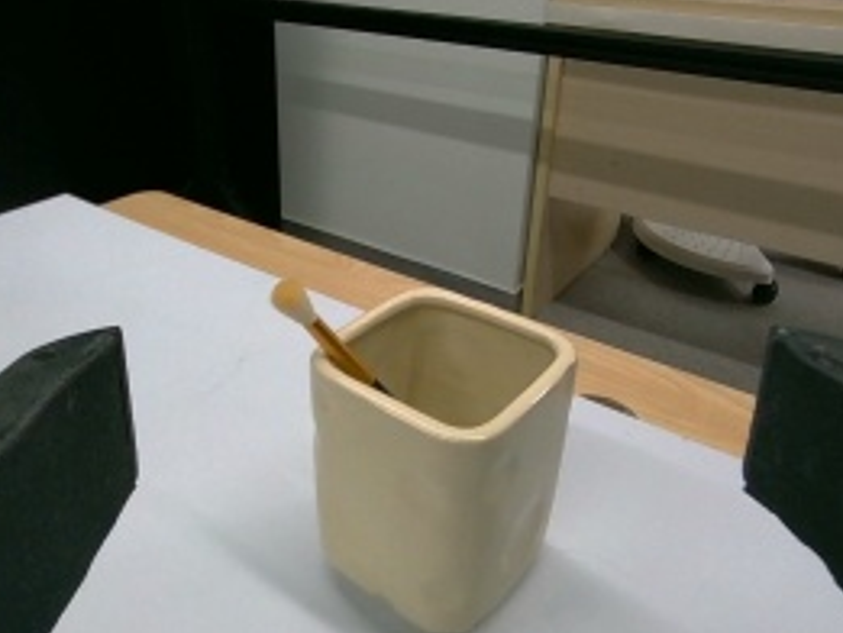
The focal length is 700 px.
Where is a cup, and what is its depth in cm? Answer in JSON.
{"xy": [434, 450], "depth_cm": 22.2}
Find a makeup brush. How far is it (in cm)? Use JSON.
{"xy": [289, 295], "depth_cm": 23.3}
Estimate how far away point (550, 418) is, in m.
0.249
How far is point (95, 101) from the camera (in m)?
1.323
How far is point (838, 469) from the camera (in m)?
0.080
